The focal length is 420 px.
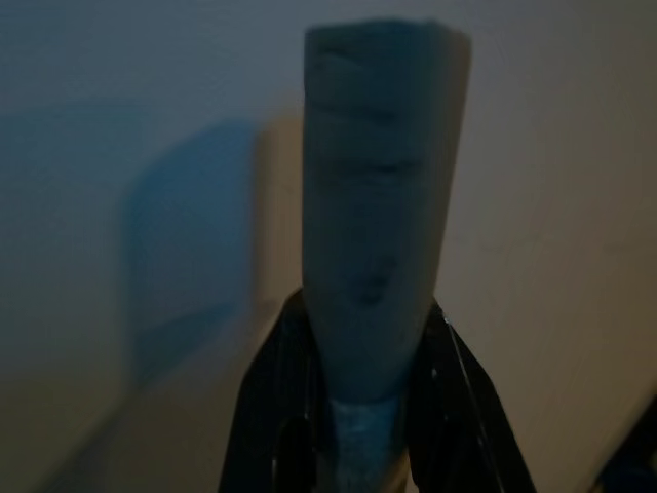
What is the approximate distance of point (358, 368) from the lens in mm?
74

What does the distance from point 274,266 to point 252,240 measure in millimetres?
11

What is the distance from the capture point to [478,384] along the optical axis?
71 mm

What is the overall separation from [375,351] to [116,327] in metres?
0.071

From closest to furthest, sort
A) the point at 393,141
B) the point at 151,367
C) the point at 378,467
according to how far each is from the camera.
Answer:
the point at 393,141, the point at 378,467, the point at 151,367

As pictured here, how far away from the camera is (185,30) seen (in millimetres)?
90

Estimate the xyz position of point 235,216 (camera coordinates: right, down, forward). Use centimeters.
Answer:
(-2.6, -0.8, 11.1)

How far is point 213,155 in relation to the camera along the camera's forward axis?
0.335 ft

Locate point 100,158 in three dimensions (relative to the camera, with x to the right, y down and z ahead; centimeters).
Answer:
(-5.1, -1.9, 9.2)

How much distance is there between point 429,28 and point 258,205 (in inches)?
2.69

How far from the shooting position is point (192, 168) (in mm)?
101

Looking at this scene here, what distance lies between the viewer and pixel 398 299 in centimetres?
6.8

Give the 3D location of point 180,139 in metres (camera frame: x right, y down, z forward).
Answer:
(-0.036, -0.025, 0.098)

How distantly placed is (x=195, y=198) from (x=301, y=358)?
5.4 centimetres

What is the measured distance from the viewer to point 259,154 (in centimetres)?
10.7

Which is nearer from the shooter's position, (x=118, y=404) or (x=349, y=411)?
(x=349, y=411)

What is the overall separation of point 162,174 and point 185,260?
0.023 metres

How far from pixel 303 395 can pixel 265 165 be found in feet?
0.206

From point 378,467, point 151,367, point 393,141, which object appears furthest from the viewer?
point 151,367

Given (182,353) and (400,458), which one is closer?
(400,458)

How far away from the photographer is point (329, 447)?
0.255ft

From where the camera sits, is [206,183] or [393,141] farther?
[206,183]

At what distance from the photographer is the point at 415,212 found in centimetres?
6.3
